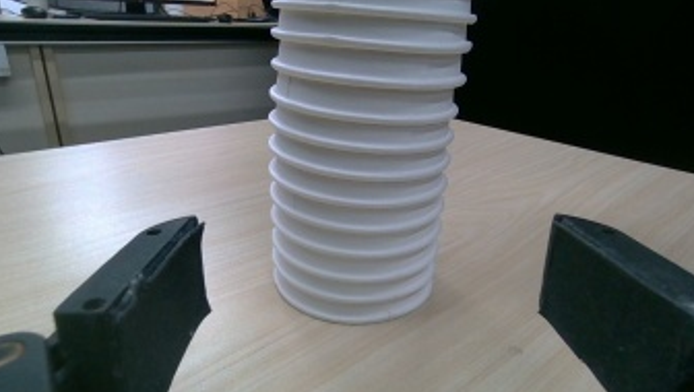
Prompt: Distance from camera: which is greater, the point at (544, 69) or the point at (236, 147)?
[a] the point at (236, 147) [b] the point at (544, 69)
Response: b

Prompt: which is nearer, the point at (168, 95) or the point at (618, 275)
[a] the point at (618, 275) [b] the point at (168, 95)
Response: a

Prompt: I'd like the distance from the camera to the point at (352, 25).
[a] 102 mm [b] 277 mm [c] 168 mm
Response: c

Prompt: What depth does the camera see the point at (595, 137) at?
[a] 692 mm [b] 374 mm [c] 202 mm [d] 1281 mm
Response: a

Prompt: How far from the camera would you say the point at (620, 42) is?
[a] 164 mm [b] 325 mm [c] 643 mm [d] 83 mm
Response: c

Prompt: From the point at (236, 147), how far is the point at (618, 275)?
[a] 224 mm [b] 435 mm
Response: b

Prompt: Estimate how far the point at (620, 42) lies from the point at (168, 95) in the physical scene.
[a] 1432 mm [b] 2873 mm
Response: a

